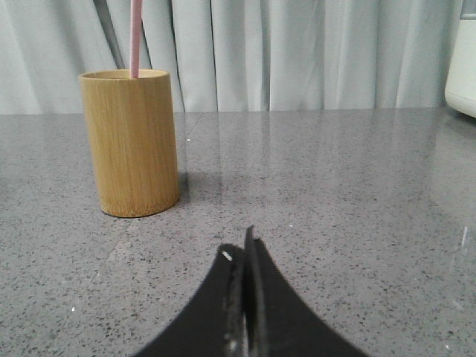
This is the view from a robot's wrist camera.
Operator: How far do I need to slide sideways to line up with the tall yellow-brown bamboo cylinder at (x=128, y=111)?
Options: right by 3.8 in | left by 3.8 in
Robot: left by 3.8 in
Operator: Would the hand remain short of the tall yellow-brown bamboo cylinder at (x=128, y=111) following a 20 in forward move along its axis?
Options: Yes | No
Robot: No
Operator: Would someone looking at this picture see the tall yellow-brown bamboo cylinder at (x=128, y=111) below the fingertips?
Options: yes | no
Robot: no
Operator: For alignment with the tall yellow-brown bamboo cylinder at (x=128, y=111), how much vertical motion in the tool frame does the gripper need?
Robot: Up by 0.3 in.
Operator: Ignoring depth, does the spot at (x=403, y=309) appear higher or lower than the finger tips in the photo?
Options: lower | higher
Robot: lower
